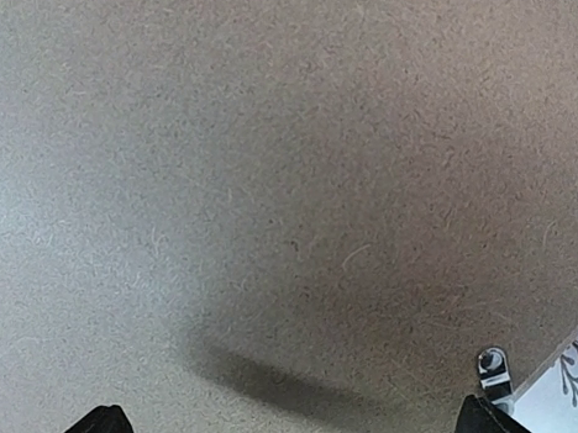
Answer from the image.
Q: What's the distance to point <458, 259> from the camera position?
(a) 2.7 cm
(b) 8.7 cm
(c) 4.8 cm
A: (b)
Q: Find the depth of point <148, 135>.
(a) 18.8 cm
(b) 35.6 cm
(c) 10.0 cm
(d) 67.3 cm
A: (c)
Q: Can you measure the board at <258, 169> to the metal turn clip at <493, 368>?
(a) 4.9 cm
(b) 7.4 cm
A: (b)
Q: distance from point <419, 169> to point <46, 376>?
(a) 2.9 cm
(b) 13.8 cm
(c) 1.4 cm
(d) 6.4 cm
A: (b)
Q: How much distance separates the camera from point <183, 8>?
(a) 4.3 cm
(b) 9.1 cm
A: (b)
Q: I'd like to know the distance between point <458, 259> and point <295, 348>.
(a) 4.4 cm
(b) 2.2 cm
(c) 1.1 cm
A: (a)
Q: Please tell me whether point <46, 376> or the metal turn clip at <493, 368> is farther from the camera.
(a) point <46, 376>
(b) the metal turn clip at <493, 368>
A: (a)
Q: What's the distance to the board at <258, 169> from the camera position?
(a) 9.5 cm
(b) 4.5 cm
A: (a)
